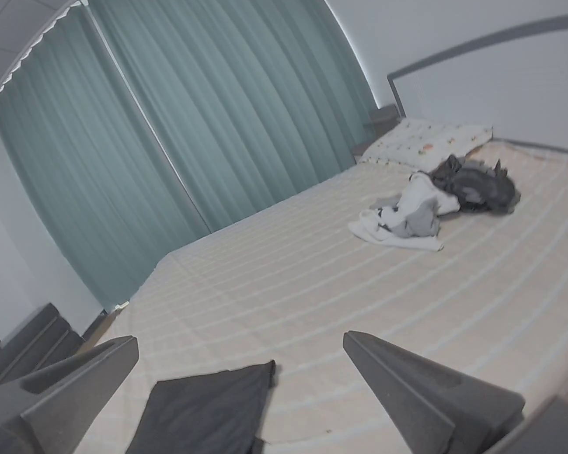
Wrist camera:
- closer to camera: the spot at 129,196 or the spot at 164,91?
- The spot at 164,91.
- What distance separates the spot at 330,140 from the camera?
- About 1.76 m.
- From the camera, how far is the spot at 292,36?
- About 1.41 m.
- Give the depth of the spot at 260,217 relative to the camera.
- About 1.39 m.
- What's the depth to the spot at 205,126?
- About 1.56 m.
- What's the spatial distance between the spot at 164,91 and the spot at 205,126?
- About 0.43 m.
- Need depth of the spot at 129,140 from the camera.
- About 1.47 m.
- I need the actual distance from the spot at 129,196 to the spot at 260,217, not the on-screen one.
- About 1.20 m.
